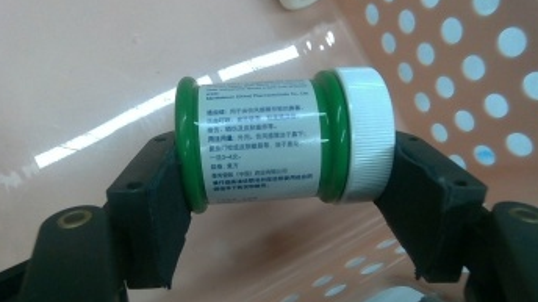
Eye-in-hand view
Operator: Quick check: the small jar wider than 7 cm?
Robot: no
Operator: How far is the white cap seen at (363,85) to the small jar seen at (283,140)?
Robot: approximately 2.6 cm
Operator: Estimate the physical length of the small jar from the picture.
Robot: approximately 5.3 cm
